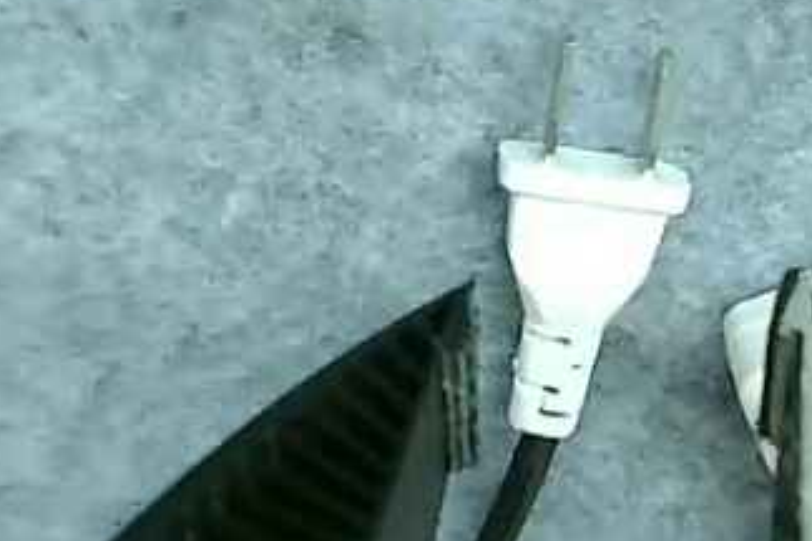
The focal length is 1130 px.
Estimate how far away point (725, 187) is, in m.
0.152
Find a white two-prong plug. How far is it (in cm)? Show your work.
Location: (589, 212)
Edges: (509, 242), (663, 235)
Size in pixels = sqrt((663 - 509)^2 + (242 - 235)^2) = 154 px
True size ≈ 1.9 cm
Distance = focal length * true size / size in pixels = 1130 * 1.9 / 154 = 13.9 cm
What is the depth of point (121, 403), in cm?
15.9
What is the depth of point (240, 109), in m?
0.145
